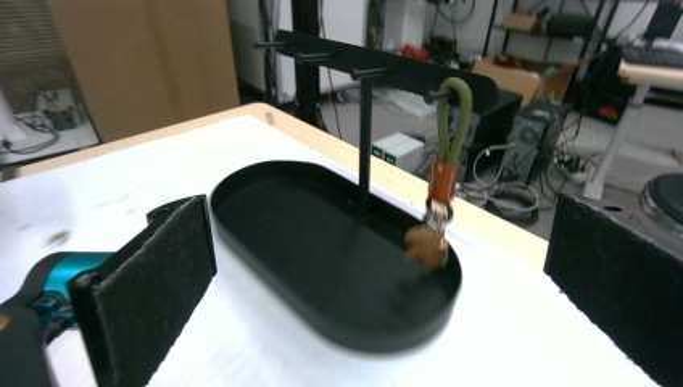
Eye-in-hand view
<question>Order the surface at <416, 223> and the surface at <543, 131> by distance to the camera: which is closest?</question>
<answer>the surface at <416, 223></answer>
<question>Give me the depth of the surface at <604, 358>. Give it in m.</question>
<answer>~0.3 m</answer>
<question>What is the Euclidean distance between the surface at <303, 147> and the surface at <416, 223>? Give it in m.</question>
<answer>~0.3 m</answer>
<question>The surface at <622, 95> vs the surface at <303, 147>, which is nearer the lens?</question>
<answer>the surface at <303, 147></answer>
